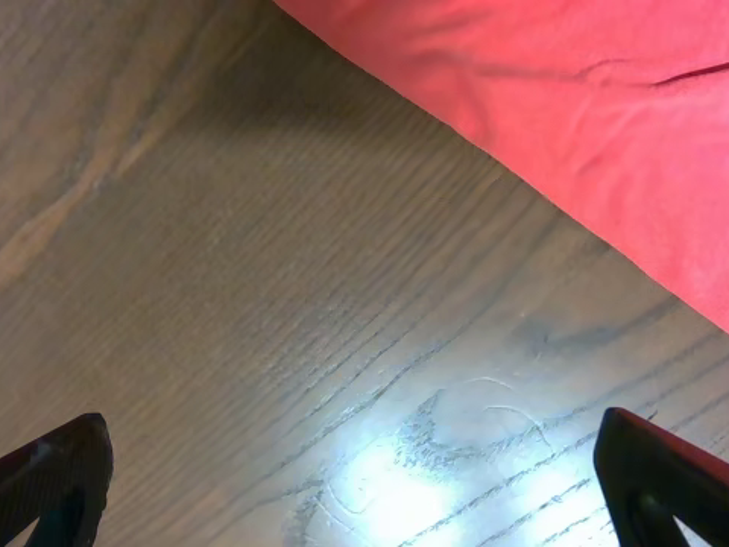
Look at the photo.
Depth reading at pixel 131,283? 239 millimeters
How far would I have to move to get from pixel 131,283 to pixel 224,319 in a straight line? 50 millimeters
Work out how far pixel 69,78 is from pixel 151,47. 44 millimeters
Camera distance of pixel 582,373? 230 millimeters
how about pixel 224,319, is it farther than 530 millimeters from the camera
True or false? False
